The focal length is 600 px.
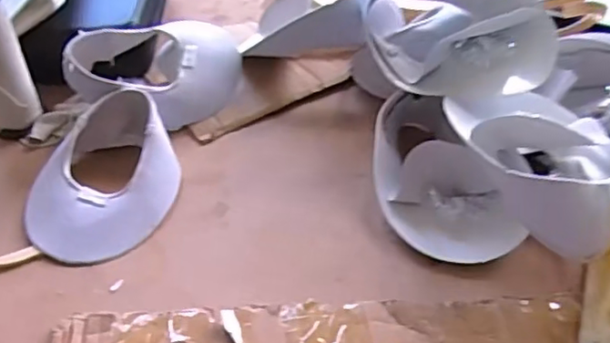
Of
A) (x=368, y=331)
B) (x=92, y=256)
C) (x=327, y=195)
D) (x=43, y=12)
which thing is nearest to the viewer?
(x=368, y=331)

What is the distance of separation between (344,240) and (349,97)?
7.69 inches

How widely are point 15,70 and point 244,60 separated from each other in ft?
0.761

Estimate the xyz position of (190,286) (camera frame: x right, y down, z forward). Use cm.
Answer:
(-8.7, 8.8, 44.5)

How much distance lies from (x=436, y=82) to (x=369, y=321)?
0.226 metres

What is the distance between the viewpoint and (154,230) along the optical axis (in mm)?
483

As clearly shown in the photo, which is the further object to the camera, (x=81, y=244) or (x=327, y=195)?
(x=327, y=195)

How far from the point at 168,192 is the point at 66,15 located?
0.949 feet

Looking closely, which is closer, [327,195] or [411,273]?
[411,273]

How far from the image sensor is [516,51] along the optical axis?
0.548m

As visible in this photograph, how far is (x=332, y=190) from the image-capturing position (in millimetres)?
529

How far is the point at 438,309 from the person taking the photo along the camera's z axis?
0.431 metres

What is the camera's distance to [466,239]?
0.483 metres

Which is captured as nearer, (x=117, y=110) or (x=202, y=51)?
(x=117, y=110)

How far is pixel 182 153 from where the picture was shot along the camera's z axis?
0.556 meters

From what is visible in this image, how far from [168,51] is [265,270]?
0.281m

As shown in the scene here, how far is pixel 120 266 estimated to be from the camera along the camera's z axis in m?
0.458

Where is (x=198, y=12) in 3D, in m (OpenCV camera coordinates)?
(-0.138, -0.202, 0.766)

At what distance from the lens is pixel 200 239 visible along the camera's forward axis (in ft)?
1.577

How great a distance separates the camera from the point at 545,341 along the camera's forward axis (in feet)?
1.370

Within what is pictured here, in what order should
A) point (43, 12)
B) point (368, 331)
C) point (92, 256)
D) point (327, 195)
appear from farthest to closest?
point (43, 12) → point (327, 195) → point (92, 256) → point (368, 331)

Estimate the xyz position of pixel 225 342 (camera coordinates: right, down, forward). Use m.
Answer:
(-0.055, 0.118, 0.402)

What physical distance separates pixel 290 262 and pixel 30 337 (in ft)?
0.685
